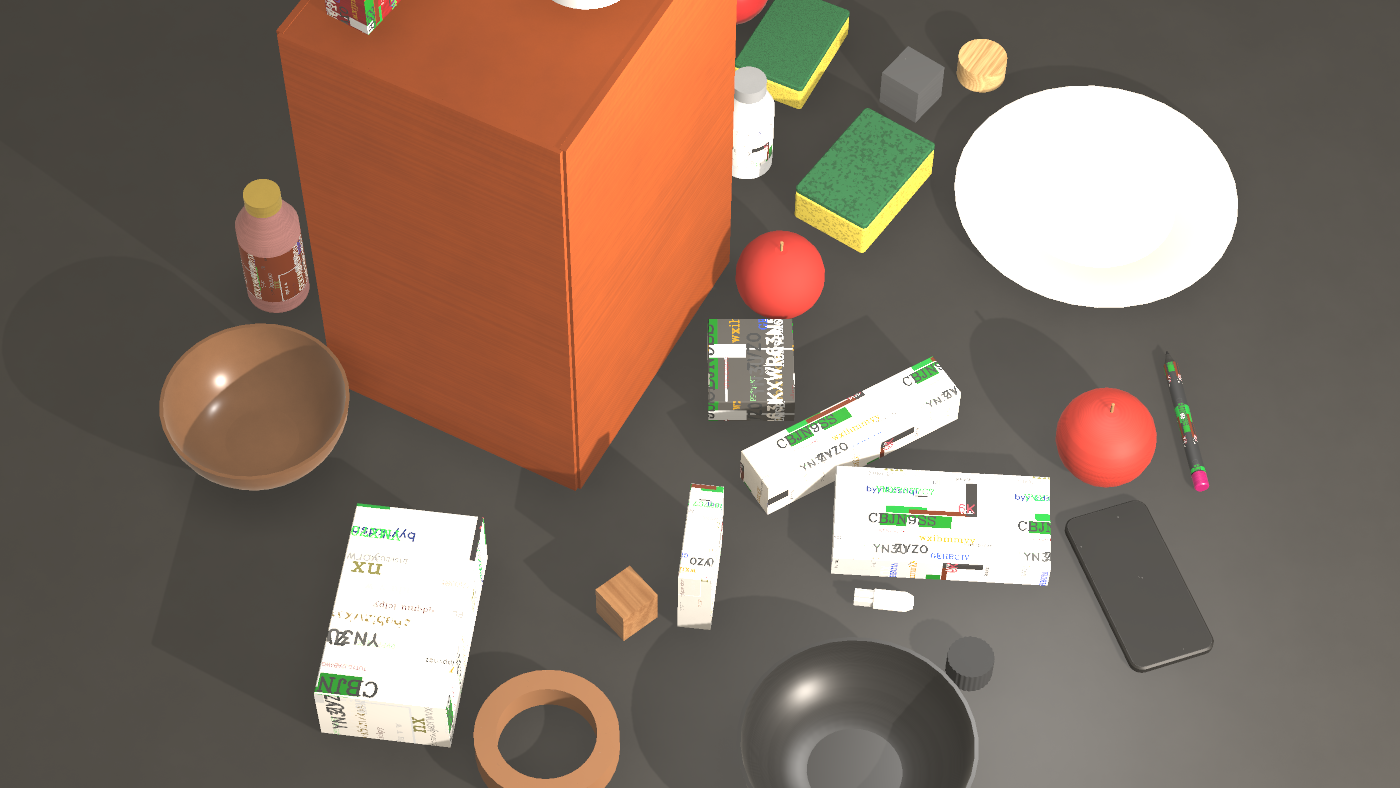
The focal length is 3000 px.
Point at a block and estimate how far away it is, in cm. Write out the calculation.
Pixel: (626, 603)
Endpoints: (610, 580), (643, 626)
Span in pixels = √((643 − 610)² + (626 − 580)²) = 57 px
Physical span ≈ 4.4 cm
Distance = focal length × physical span / span in pixels = 3000 × 4.4 / 57 = 231.6 cm
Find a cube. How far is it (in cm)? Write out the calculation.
Pixel: (911, 84)
Endpoints: (896, 110), (927, 57)
Span in pixels = √((927 − 896)² + (110 − 57)²) = 61 px
Physical span ≈ 5.3 cm
Distance = focal length × physical span / span in pixels = 3000 × 5.3 / 61 = 260.7 cm
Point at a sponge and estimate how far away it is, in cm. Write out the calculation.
Pixel: (795, 46)
Endpoints: (759, 23), (827, 65)
Span in pixels = √((827 − 759)² + (65 − 23)²) = 80 px
Physical span ≈ 7.3 cm
Distance = focal length × physical span / span in pixels = 3000 × 7.3 / 80 = 273.8 cm
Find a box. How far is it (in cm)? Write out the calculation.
Pixel: (849, 434)
Endpoints: (747, 486), (953, 383)
Span in pixels = √((953 − 747)² + (486 − 383)²) = 230 px
Physical span ≈ 18.8 cm
Distance = focal length × physical span / span in pixels = 3000 × 18.8 / 230 = 245.2 cm
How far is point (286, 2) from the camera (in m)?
2.69
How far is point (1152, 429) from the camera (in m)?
2.37
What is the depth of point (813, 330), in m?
2.49
